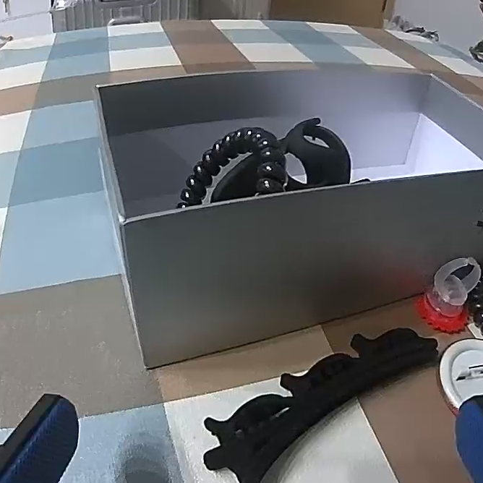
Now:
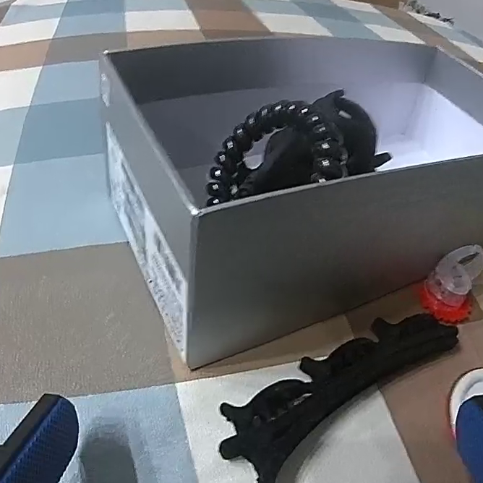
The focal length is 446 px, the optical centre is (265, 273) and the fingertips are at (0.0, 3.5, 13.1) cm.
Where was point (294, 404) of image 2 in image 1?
[274, 417]
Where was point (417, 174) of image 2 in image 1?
[378, 189]
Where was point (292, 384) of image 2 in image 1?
[272, 398]
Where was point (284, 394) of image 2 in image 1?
[265, 408]
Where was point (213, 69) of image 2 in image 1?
[193, 101]
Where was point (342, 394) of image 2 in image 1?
[323, 406]
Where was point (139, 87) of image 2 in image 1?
[115, 119]
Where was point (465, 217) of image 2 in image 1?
[440, 233]
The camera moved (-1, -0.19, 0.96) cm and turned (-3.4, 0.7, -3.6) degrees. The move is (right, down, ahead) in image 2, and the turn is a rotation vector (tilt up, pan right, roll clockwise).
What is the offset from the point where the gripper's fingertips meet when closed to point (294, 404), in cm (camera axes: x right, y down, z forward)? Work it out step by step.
In image 1: (274, 417)
Lens distortion: small
Without the rotation = (274, 417) rotated by (3.4, -0.7, 3.6) degrees = (260, 388)
Shift in x = 260 - 294 = -34 px
Pixels from centre = 260 - 265 = -5 px
Depth = (focal length × move right - pixels from centre × move ahead) / shift = (446 × (-1) - (-5) × 0.96) / (-34) = (-446 - (-4.8)) / (-34) = -441.2 / (-34) = 13.0 cm
Right of the camera ≈ 0.9 cm
Down from the camera ≈ 4.0 cm
From the fingertips = (right, down, depth) - fingertips = (0.9, 4.0, 13.0) - (0.0, 3.5, 13.1) = (0.9, 0.5, -0.1) cm
Would closing now pinch that exact spot? yes
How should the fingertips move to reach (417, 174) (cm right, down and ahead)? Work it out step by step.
In image 1: (378, 189)
Lens distortion: too large to triangulate
Depth ≈ 11.8 cm
Right of the camera ≈ 4.3 cm
Down from the camera ≈ -2.8 cm
From the fingertips = (right, down, depth) - fingertips = (4.3, -2.8, 11.8) - (0.0, 3.5, 13.1) = (4.3, -6.3, -1.3) cm
Would closing now pinch that exact spot? no
